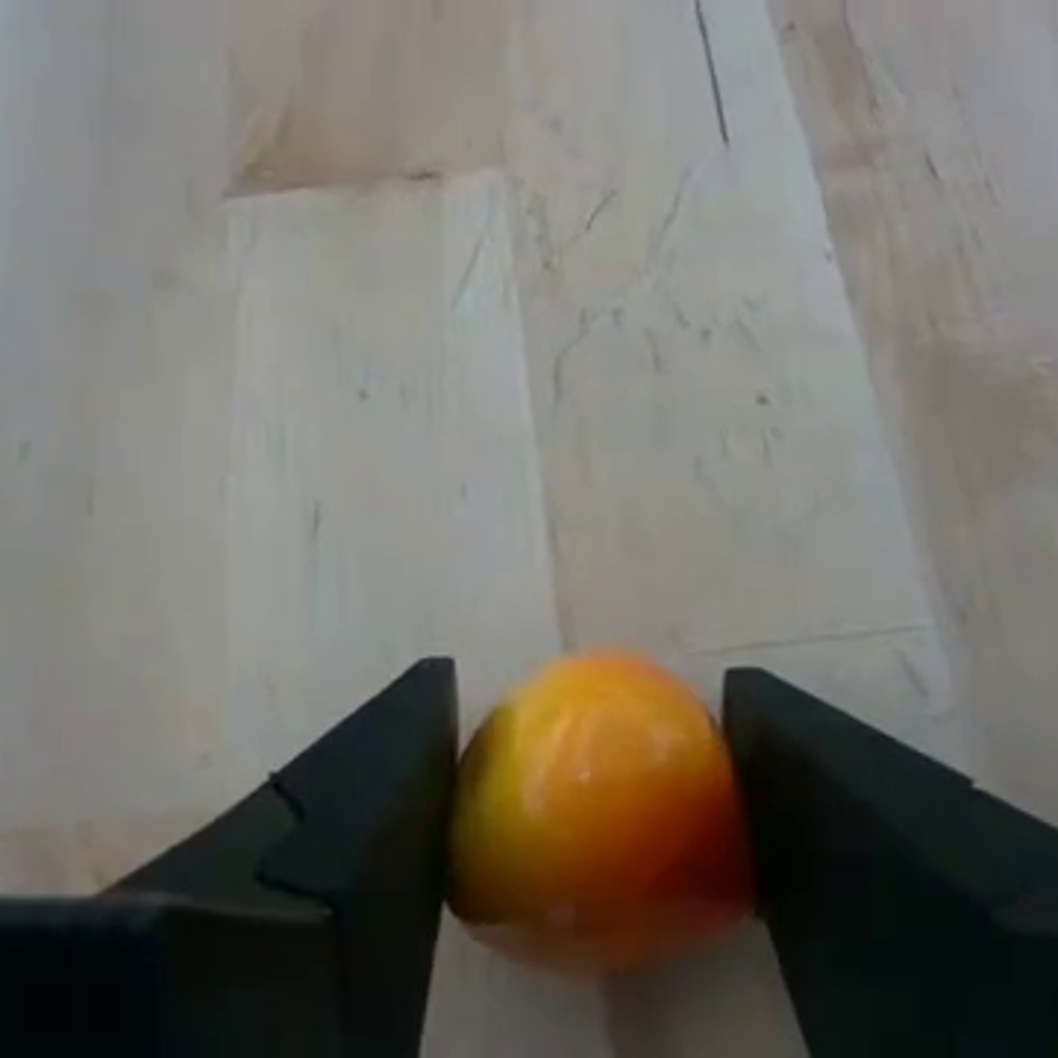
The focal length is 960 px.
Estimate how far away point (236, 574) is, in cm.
12.2
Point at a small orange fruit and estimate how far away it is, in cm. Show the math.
Position in the image: (592, 809)
Endpoints: (602, 653), (602, 971)
Apparent span = 971 - 653 = 318 px
Real span ≈ 2.5 cm
Depth = focal length * real span / apparent span = 960 * 2.5 / 318 = 7.5 cm
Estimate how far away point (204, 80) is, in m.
0.154
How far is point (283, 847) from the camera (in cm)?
6.5
